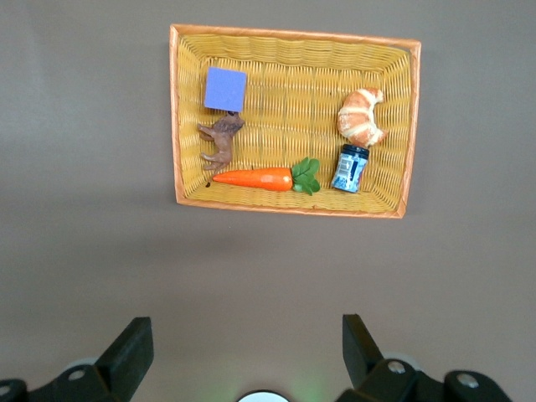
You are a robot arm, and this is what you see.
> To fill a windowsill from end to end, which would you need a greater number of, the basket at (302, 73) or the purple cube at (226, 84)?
the purple cube
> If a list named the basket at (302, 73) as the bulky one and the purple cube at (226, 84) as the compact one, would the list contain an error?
no
